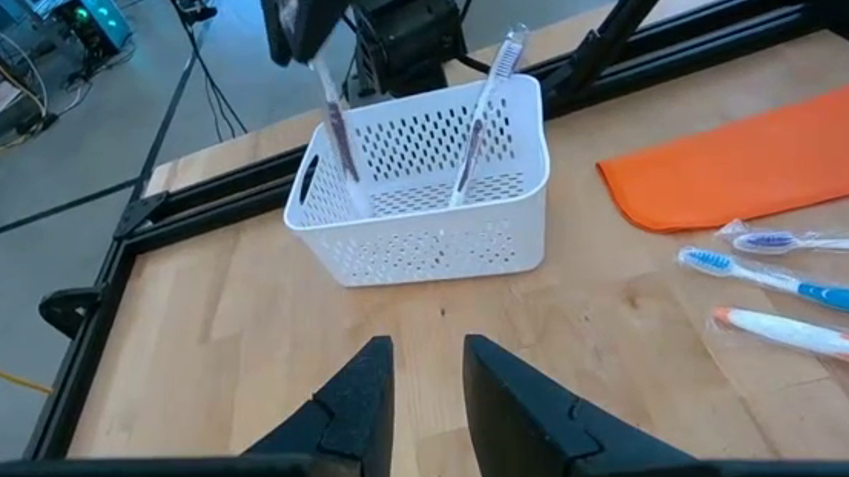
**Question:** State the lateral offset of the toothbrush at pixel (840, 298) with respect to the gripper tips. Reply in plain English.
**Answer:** That's 253 millimeters right.

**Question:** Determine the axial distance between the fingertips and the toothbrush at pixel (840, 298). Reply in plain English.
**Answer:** 162 millimeters along the approach axis.

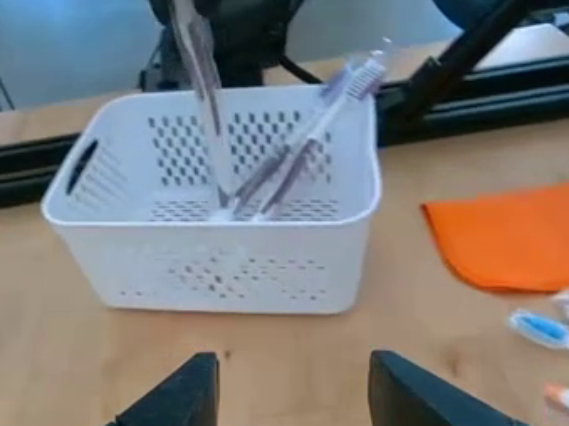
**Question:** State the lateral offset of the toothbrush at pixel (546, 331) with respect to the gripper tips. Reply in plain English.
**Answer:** That's 163 millimeters right.

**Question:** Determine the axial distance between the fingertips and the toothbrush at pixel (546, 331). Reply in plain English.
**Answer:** 181 millimeters along the approach axis.

